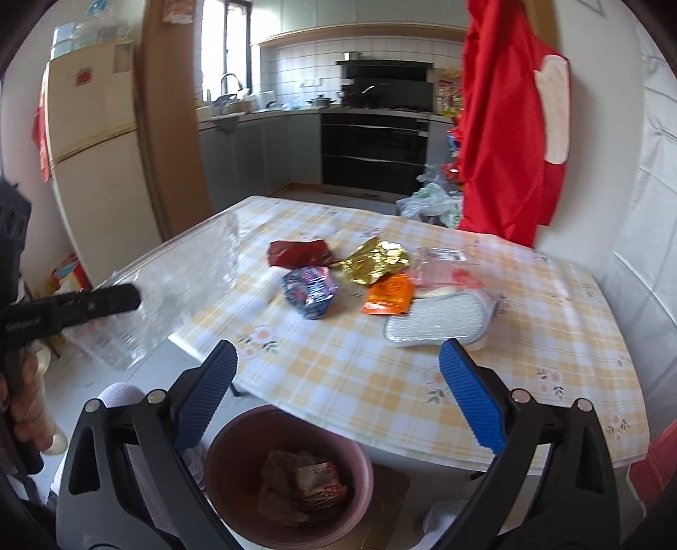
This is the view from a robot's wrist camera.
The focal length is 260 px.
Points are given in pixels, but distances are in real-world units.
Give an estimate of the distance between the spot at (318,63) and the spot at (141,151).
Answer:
~82.1 inches
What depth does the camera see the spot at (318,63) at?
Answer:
~80.6 inches
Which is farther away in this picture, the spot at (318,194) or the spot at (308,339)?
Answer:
The spot at (318,194)
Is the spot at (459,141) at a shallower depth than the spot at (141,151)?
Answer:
Yes
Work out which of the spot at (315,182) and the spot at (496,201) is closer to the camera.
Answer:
The spot at (496,201)
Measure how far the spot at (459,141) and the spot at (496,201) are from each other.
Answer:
~9.0 inches
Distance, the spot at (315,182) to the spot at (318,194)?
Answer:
~5.3 inches
